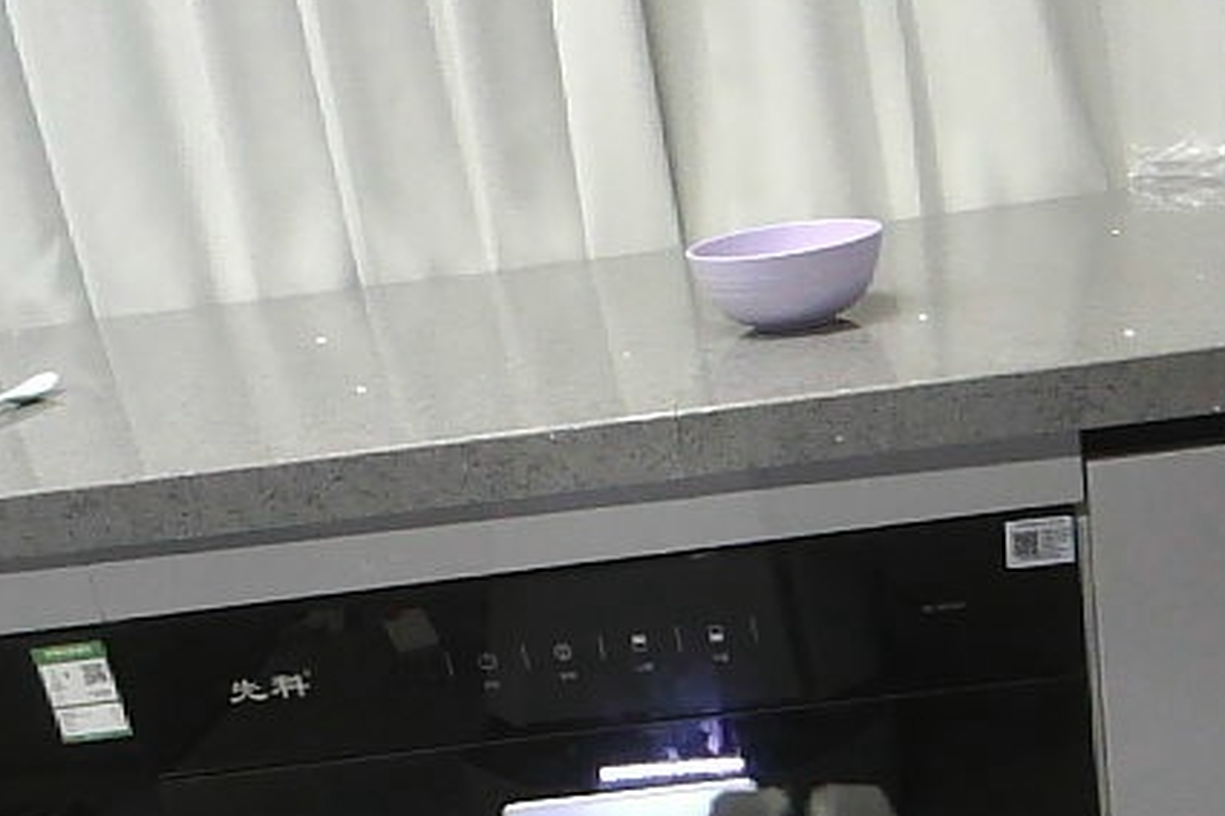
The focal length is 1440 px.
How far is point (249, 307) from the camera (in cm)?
139.6
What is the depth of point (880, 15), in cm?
135.4
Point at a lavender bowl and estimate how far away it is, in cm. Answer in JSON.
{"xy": [782, 278], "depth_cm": 92.1}
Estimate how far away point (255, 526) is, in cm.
83.6
